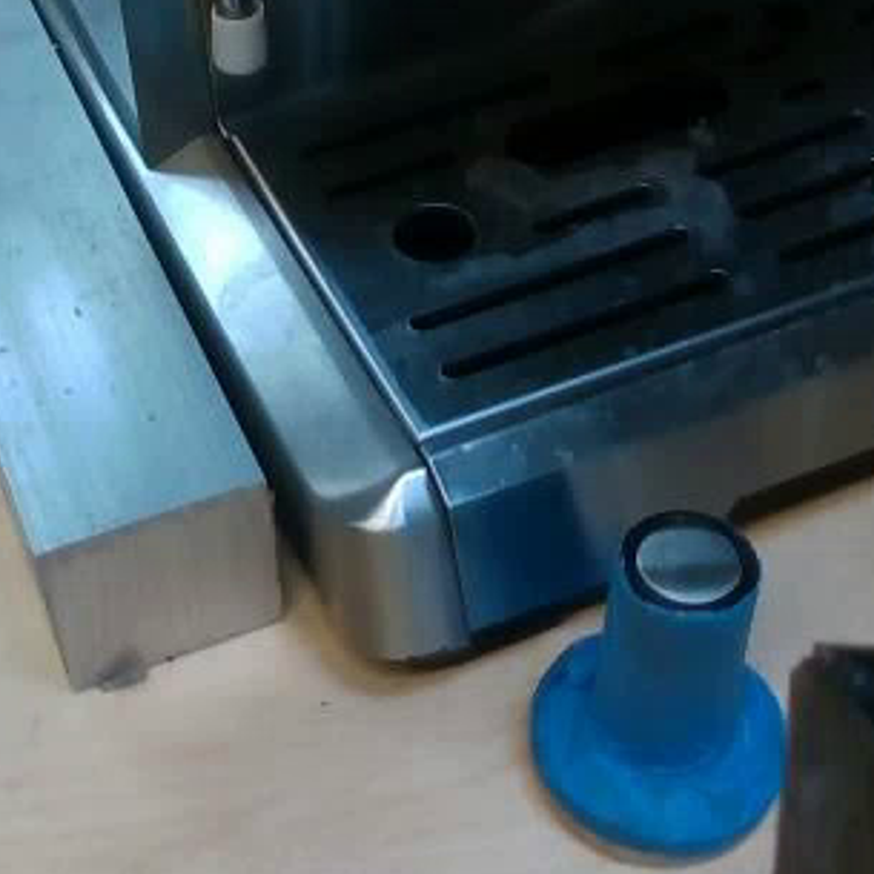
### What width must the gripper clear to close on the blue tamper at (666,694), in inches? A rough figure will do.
Maybe 2 inches.

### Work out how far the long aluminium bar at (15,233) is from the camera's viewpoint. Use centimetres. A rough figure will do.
It's 42 centimetres away.

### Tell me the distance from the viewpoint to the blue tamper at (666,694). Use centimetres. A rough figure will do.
Roughly 32 centimetres.

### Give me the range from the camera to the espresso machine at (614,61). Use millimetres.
Roughly 427 millimetres.

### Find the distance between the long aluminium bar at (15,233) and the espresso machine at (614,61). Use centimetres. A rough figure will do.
~15 centimetres

